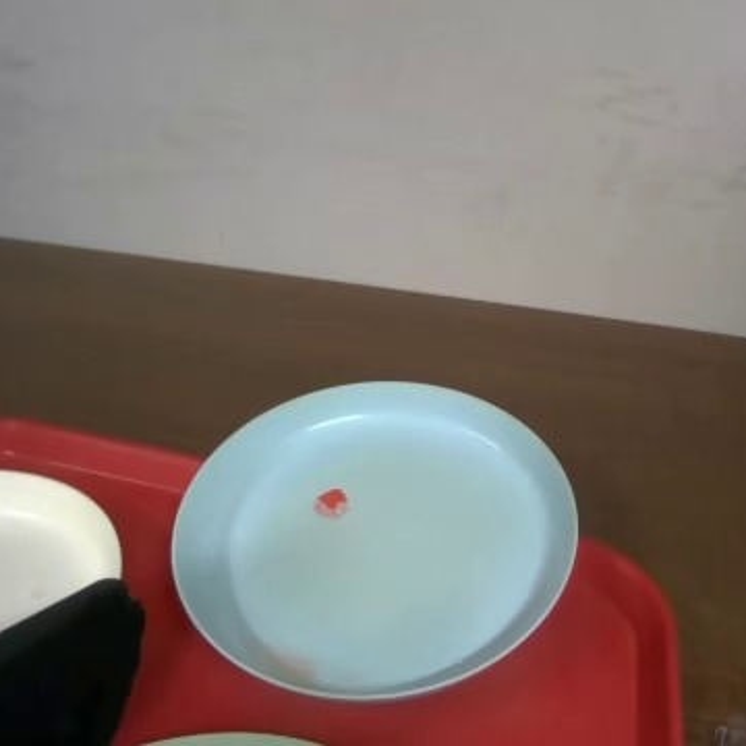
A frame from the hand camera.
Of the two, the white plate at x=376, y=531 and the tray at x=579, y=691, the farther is the white plate.
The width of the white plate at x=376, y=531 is 18.3 centimetres.
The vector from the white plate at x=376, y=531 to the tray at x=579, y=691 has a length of 12.0 centimetres.
